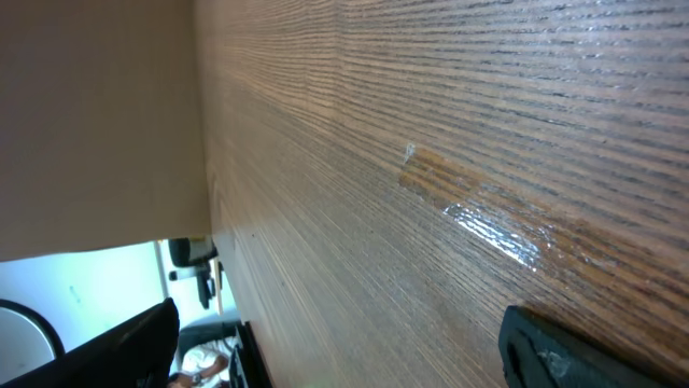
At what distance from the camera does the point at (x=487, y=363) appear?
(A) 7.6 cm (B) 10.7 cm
B

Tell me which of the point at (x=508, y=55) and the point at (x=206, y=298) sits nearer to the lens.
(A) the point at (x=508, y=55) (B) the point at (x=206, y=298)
A

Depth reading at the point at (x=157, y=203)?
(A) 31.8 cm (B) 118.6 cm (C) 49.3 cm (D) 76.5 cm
D

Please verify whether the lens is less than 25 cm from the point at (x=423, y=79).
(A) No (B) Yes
B

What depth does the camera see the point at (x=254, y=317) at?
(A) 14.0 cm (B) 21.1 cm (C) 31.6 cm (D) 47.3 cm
D

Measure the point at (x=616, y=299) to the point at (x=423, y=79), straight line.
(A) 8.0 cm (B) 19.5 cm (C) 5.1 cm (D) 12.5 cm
A

